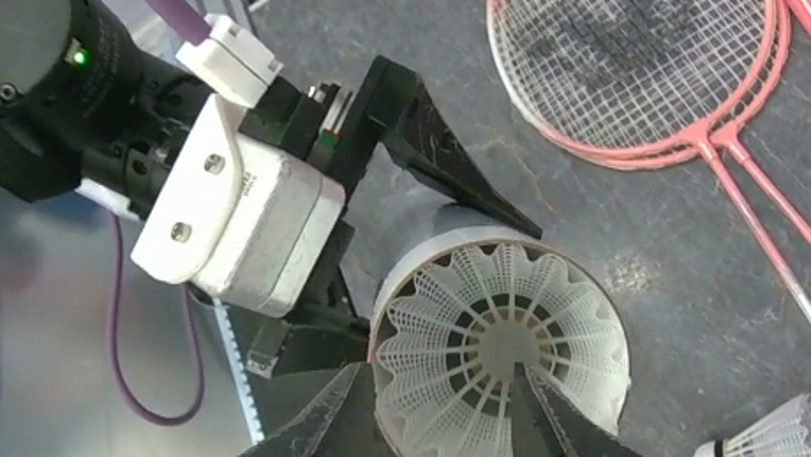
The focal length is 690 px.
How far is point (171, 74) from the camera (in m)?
0.253
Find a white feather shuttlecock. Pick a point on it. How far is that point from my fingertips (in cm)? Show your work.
Where the fingertips would meet: pixel (442, 382), depth ≈ 14.9 cm
White feather shuttlecock: pixel (480, 309), depth ≈ 17.4 cm
Ahead = object depth − fingertip depth = 17.4 − 14.9 = 2.5 cm
Right of the fingertips ≈ 0.9 cm
Down from the fingertips ≈ -1.5 cm
Straight-line distance = √(ahead² + right² + down²) = √(2.5² + 0.9² + (-1.5)²) = 3.1 cm
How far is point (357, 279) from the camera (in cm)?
58.5
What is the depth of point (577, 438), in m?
0.101
